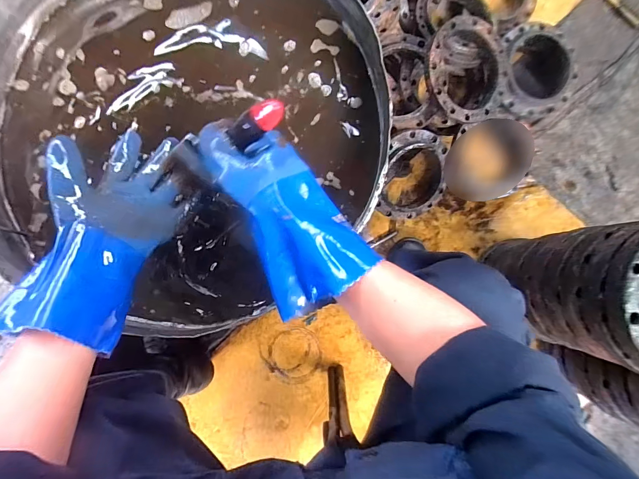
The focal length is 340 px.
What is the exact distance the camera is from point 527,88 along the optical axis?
86.4 cm

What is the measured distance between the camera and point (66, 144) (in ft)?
1.152

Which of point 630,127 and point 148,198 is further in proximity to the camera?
point 630,127

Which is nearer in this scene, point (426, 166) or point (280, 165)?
point (280, 165)

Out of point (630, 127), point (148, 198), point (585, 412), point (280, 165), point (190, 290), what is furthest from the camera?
point (630, 127)

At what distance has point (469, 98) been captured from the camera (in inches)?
31.89

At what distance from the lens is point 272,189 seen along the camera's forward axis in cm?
31.4

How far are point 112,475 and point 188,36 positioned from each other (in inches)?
21.85

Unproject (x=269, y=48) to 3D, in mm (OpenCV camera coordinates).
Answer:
(-74, -283, 505)

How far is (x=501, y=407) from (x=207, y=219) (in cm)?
40.6

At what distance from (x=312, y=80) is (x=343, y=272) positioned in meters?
0.325

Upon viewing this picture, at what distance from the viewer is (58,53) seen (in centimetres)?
51.2

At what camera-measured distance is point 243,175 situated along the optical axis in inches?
12.59

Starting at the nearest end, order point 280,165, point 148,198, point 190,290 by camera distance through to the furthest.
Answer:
point 280,165, point 148,198, point 190,290

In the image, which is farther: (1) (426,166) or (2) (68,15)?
(1) (426,166)

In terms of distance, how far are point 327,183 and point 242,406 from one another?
1.936 feet

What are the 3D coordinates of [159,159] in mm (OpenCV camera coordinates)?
(-203, -102, 432)

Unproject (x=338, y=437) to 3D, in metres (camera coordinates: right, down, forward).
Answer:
(0.030, 0.324, 0.561)

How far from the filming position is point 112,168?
407mm

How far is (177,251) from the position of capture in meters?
0.483

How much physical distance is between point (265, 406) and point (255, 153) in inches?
25.90

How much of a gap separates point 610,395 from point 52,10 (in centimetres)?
108.9

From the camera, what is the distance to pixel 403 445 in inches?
10.19
